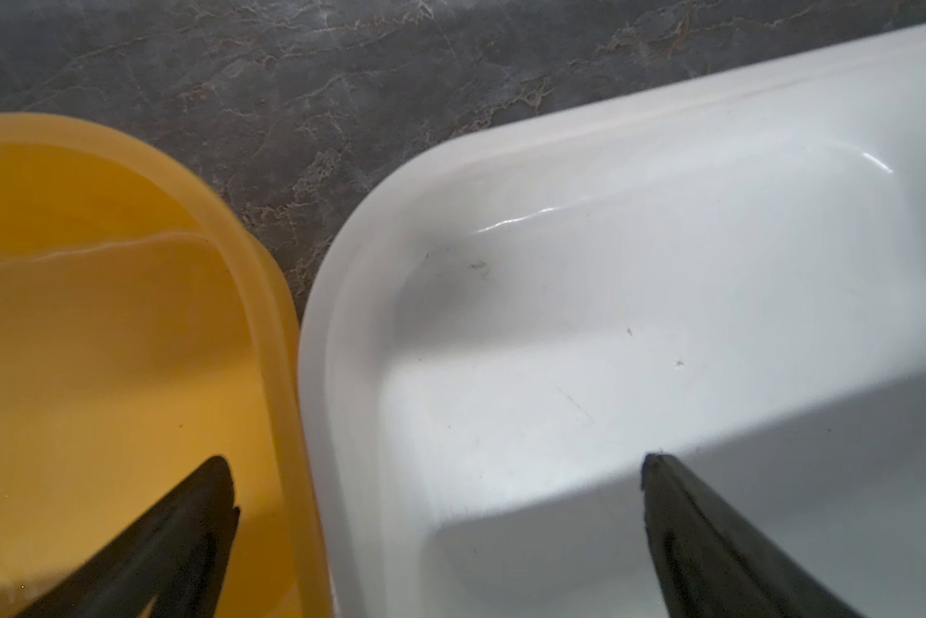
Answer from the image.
To aim the arm at the yellow bin at pixel (67,317), jog it 4.8 in left and 0.3 in up.
To be level with the yellow bin at pixel (67,317), the gripper must still advance 2.0 in.
